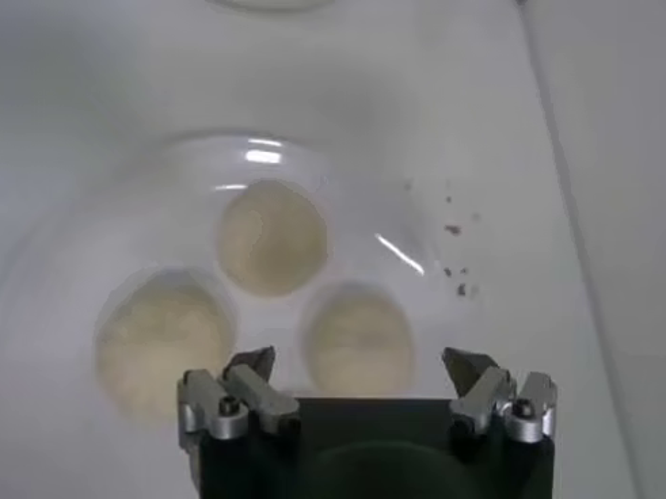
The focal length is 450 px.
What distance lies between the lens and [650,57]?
391 millimetres

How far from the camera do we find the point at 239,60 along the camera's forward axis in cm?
35.4

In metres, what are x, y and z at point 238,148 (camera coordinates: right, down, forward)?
(-0.070, -0.074, 0.328)

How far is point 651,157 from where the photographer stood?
1.274ft

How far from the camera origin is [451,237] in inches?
14.40

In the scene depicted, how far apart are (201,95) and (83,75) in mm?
82

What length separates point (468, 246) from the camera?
0.369 m

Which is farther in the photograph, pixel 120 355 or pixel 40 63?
pixel 40 63

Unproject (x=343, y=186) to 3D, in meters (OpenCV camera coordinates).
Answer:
(0.009, -0.049, 0.345)

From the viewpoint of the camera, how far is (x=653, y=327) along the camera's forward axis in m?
0.385

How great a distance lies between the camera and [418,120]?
1.261 feet

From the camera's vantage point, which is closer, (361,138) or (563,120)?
(361,138)

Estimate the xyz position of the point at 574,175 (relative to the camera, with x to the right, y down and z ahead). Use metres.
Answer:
(0.229, -0.070, 0.415)

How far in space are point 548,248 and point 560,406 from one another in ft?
0.436

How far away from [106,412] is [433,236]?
0.263 meters

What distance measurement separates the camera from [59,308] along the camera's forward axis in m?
0.281

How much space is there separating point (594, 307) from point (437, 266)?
0.526 feet

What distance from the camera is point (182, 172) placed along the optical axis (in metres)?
0.315

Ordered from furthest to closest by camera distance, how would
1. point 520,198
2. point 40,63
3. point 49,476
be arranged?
point 520,198, point 40,63, point 49,476

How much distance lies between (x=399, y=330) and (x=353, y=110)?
18.3cm

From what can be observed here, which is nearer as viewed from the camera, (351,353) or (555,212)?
(351,353)

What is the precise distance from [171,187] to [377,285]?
16.5cm

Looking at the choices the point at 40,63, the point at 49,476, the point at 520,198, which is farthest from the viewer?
the point at 520,198
